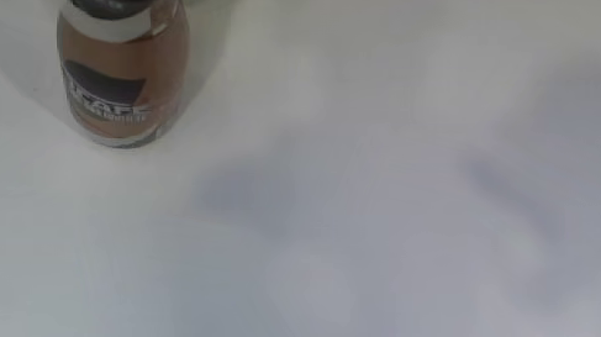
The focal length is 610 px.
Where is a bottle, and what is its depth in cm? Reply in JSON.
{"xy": [122, 26], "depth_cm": 22.5}
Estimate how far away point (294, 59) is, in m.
0.36
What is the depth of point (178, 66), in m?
0.27
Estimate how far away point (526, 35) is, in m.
0.40
